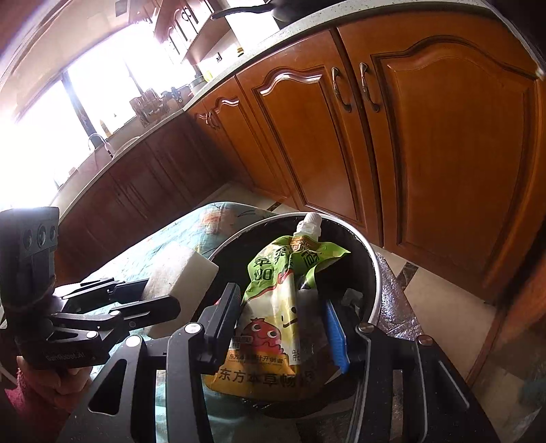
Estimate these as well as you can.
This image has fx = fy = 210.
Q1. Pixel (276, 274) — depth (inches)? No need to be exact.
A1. Roughly 5 inches

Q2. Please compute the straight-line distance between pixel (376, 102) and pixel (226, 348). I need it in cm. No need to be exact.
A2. Roughly 46 centimeters

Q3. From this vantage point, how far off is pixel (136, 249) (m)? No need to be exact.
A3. Roughly 0.46 meters

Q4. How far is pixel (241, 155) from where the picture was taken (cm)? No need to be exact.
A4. Roughly 103 centimeters

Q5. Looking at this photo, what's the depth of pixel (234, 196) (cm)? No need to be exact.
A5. Roughly 140 centimeters

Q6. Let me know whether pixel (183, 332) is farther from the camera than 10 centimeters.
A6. No

